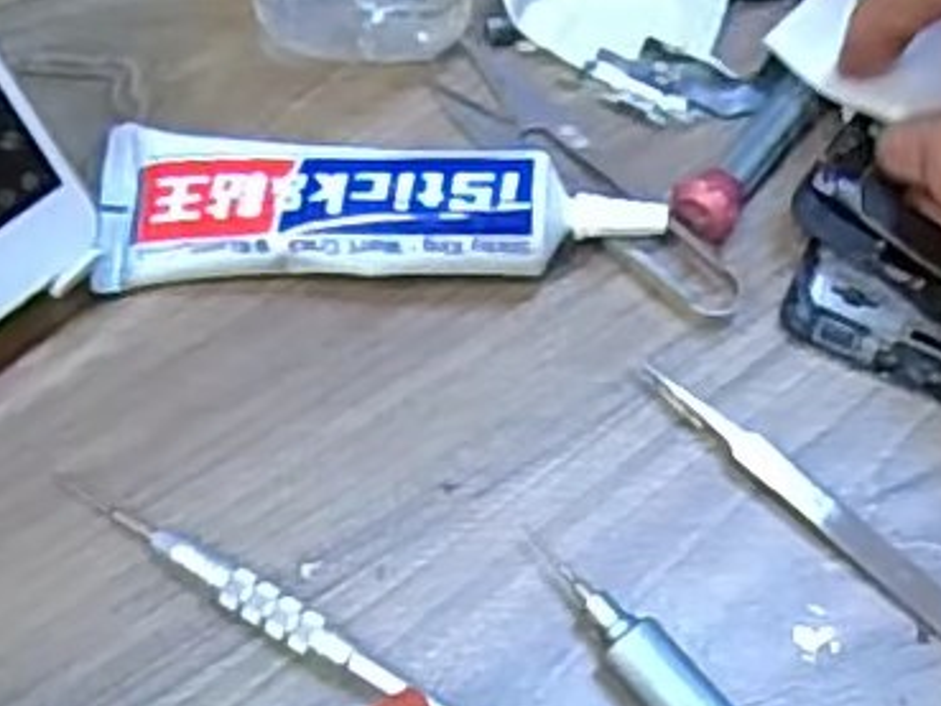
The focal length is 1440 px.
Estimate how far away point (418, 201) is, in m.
0.341
